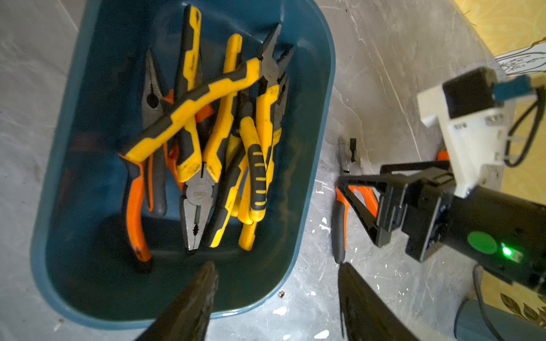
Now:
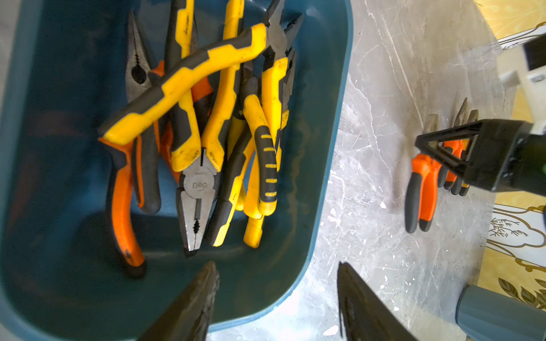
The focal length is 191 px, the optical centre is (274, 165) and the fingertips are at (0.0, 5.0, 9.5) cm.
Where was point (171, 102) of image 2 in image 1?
[178, 128]
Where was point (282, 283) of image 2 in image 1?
[271, 283]
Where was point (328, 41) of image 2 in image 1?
[316, 67]
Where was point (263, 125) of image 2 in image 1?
[255, 143]
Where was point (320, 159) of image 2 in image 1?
[306, 173]
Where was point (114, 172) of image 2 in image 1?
[130, 181]
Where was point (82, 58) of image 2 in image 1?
[109, 90]
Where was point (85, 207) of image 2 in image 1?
[106, 209]
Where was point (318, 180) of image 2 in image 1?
[303, 191]
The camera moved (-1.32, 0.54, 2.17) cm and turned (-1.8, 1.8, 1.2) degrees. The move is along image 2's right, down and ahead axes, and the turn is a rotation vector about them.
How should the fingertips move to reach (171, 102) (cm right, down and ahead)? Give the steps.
Same point in image 1: (178, 128)
Lens distortion: small
With the camera's turn undone = (178, 128) rotated by (1.8, -1.8, -1.2) degrees = (169, 123)
Disparity in y = 123 − 102 = 21 px
Pixels from centre = 123 − 165 = -42 px
Depth = (focal length × move down − pixels from centre × move ahead) ÷ disparity = (191 × 0.54 − (-42) × 2.17) ÷ 21 = (103.14 − (-91.14)) ÷ 21 = 194.28 ÷ 21 = 9.3 cm
Right of the camera ≈ -5.0 cm
Down from the camera ≈ -2.8 cm
From the fingertips = (right, down, depth) − fingertips = (-5.0, -2.8, 9.3) − (0.0, 5.0, 9.5) = (-5.0, -7.8, -0.2) cm
If I closed now, would that point be between the fingertips? no
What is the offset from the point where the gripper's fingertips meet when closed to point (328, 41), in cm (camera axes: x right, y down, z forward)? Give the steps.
Same point in image 1: (316, 67)
Lens distortion: small
With the camera's turn undone = (316, 67) rotated by (1.8, -1.8, -1.2) degrees = (308, 59)
Disparity in x = 308 − 328 = -20 px
Pixels from centre = 308 − 274 = 34 px
Depth = (focal length × move right − pixels from centre × move ahead) ÷ disparity = (191 × (-1.32) − 34 × 2.17) ÷ (-20) = (-252.12 − 73.78) ÷ (-20) = -325.9 ÷ (-20) = 16.3 cm
Right of the camera ≈ 4.6 cm
Down from the camera ≈ -9.9 cm
From the fingertips = (right, down, depth) − fingertips = (4.6, -9.9, 16.3) − (0.0, 5.0, 9.5) = (4.6, -14.9, 6.8) cm
If I closed now, would that point be between the fingertips? no
